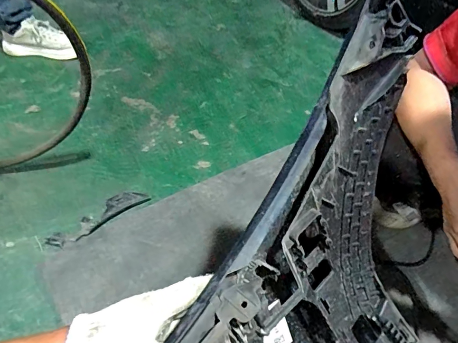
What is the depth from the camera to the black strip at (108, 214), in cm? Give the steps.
Edge pixels: (47, 245), (140, 193)
Actual size parallel to the image plane: about 27.3 cm
Size in the image = sqrt((140 - 47)^2 + (245 - 193)^2) = 107 px
Focal length: about 360 px
Depth = focal length * actual size / size in the image = 360 * 27.3 / 107 = 91.9 cm
